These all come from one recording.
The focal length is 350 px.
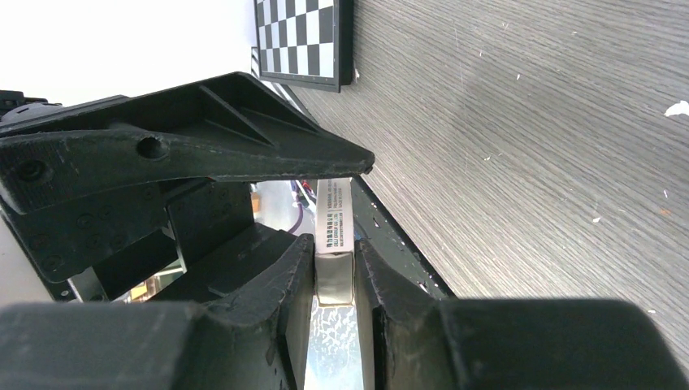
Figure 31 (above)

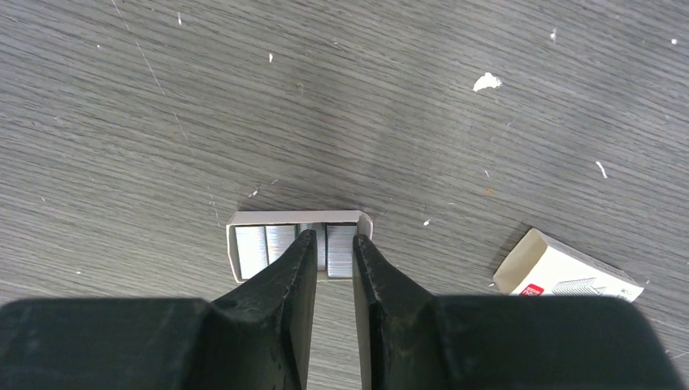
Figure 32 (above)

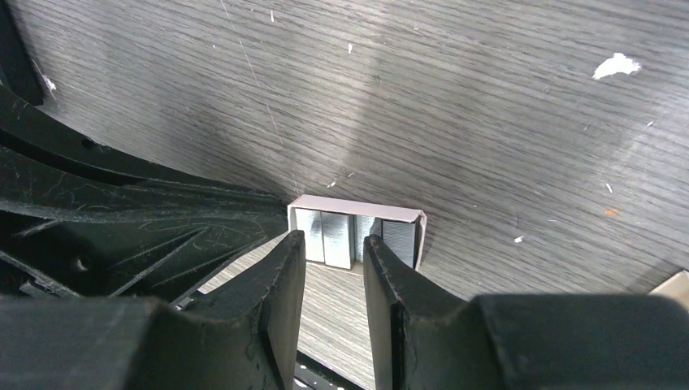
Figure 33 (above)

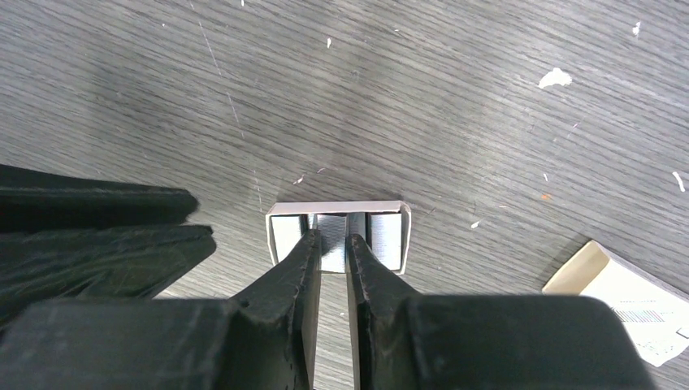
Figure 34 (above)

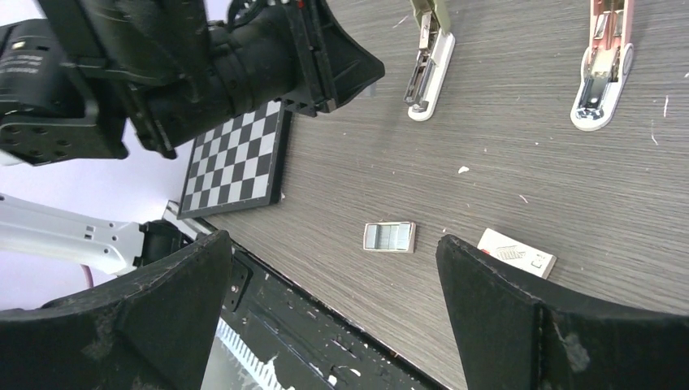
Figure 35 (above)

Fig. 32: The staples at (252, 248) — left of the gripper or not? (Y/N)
Y
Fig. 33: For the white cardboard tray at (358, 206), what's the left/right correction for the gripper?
About 11 millimetres right.
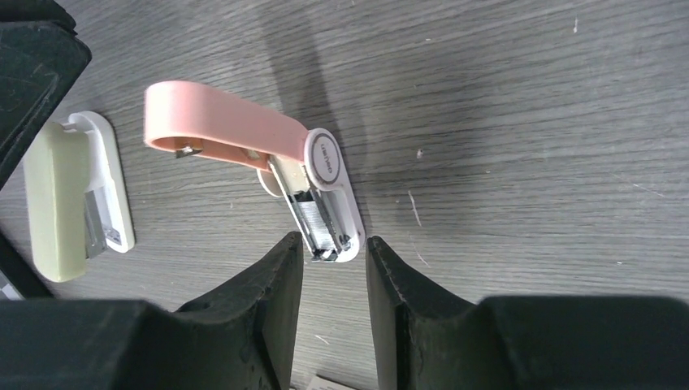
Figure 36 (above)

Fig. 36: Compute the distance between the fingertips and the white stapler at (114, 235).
The fingertips are 196 millimetres from the white stapler at (114, 235).
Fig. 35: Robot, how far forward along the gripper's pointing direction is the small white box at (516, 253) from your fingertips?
Roughly 63 millimetres.
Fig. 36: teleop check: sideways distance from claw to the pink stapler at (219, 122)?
31 millimetres left, roughly.
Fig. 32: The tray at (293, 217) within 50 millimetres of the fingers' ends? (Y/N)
Y
